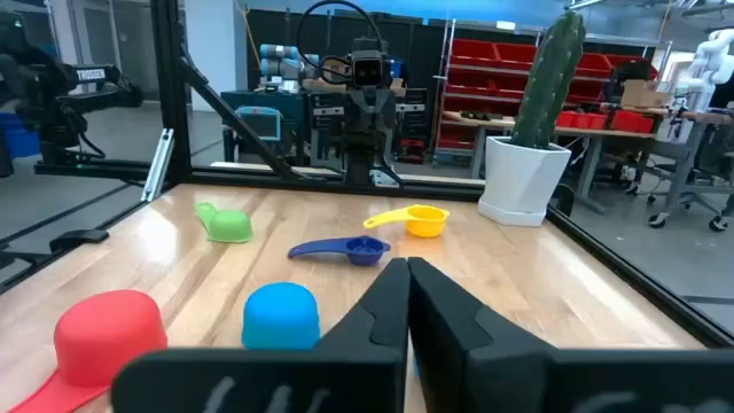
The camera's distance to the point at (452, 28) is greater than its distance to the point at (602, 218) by 0.80m.
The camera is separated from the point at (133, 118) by 4.81m.
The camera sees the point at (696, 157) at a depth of 2.97m.
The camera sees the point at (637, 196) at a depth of 3.73m.
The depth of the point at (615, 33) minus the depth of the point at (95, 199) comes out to 1.69m.
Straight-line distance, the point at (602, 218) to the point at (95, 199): 3.87m.
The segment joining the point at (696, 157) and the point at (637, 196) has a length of 0.83m.
